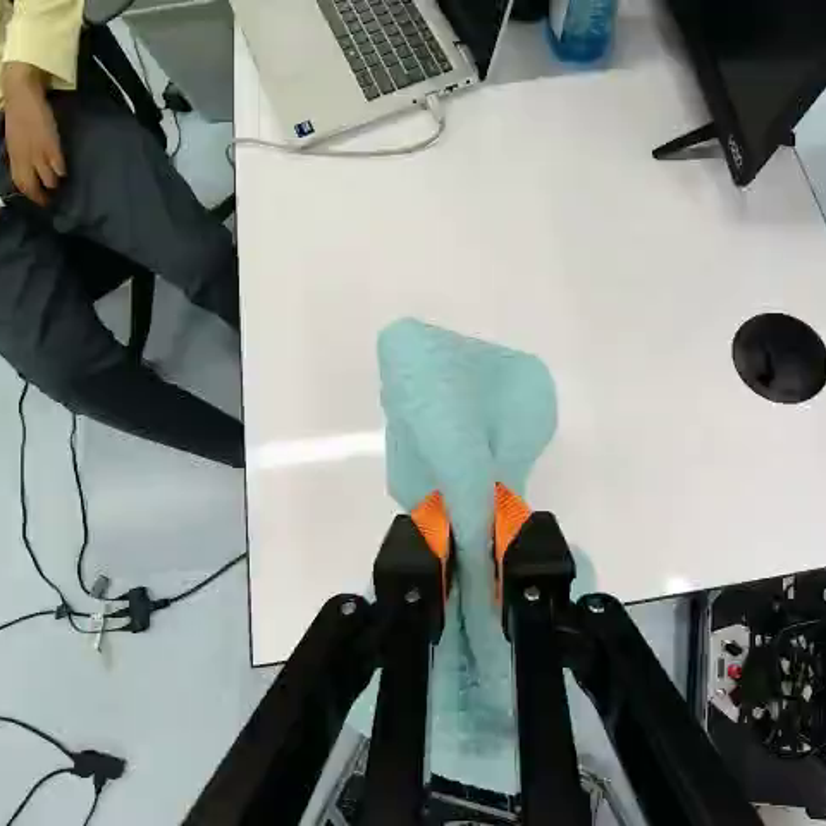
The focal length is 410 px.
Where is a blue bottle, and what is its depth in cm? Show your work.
Pixel: (584, 23)
Opposite edges: (548, 32), (611, 32)
Size in the image = 611 − 548 = 63 px
True size ≈ 6.9 cm
Depth = focal length × true size ÷ size in the image = 410 × 6.9 ÷ 63 = 44.9 cm
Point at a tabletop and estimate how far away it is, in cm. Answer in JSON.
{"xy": [641, 224], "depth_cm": 41.7}
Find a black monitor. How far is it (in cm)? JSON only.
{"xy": [761, 59], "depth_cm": 32.7}
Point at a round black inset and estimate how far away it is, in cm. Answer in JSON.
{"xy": [783, 358], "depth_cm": 37.9}
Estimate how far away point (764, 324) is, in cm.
38.8
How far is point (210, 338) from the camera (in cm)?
125.1
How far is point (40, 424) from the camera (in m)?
1.199
